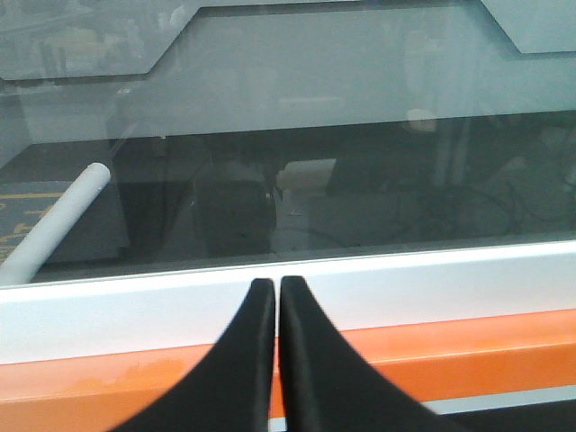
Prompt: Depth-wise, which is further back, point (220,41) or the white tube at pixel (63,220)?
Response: point (220,41)

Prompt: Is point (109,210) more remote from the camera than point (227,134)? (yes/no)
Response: no

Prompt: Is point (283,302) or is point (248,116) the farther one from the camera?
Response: point (248,116)

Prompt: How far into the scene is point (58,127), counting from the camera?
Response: ~89.9 cm

